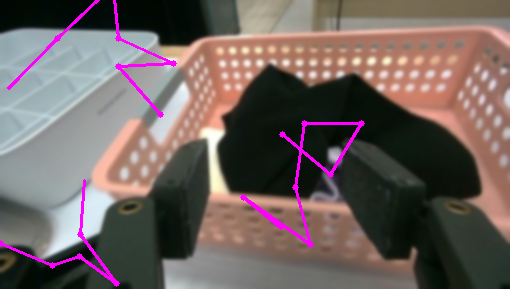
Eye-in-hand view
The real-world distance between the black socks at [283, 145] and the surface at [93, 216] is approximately 189 mm.
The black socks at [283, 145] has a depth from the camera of 197 mm.
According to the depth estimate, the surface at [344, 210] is 126 mm from the camera.
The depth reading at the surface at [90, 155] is 264 mm.
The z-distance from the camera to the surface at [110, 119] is 277 mm.
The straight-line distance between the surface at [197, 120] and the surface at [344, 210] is 198 mm.
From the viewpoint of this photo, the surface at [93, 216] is 242 mm away.
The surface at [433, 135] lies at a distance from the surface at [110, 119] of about 299 mm.
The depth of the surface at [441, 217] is 61 mm.
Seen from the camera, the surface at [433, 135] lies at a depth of 192 mm.
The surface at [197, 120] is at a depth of 284 mm.
